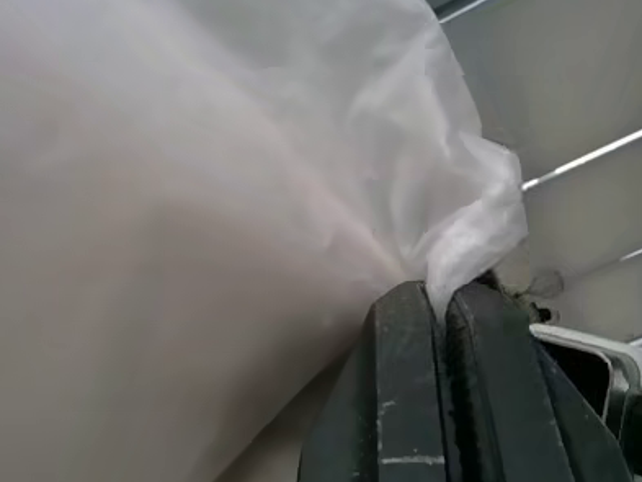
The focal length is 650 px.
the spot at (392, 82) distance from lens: 11.6 cm.
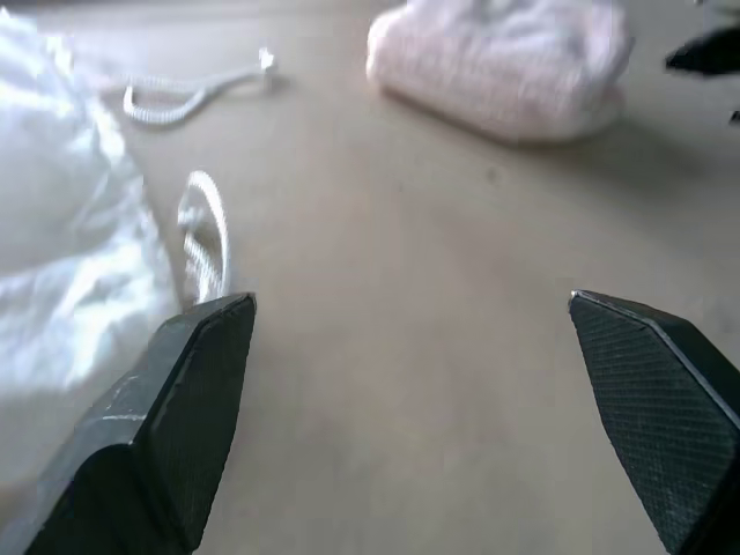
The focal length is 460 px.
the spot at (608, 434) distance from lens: 8.8 cm.
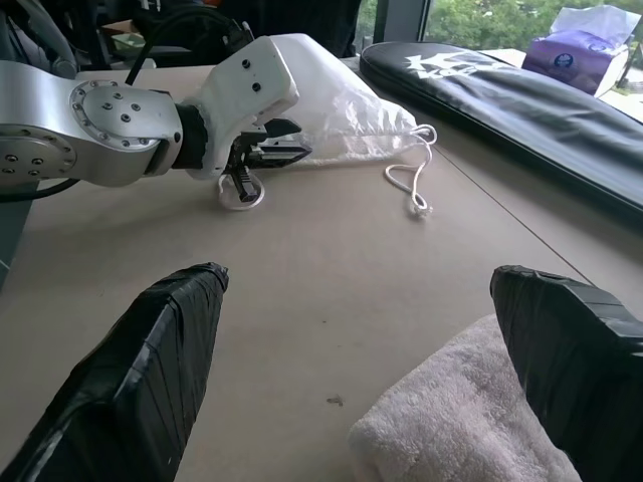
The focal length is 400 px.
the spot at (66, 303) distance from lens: 25.1 cm.
